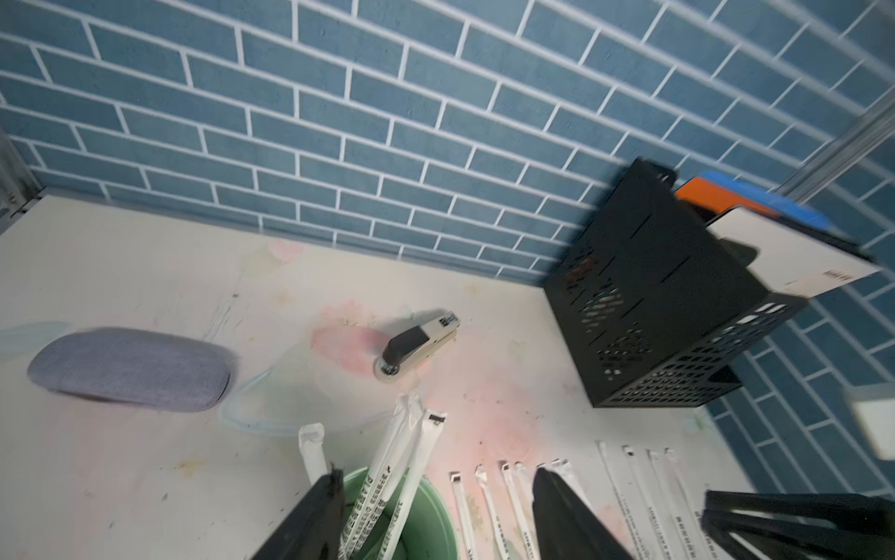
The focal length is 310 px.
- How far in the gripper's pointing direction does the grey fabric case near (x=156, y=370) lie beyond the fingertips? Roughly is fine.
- 19 cm.
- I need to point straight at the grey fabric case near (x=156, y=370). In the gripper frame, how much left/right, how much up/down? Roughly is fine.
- It's 28 cm to the left and 11 cm down.
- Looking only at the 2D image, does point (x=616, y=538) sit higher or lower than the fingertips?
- Point (x=616, y=538) is lower in the 2D image.
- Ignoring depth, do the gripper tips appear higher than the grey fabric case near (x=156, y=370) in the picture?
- No.
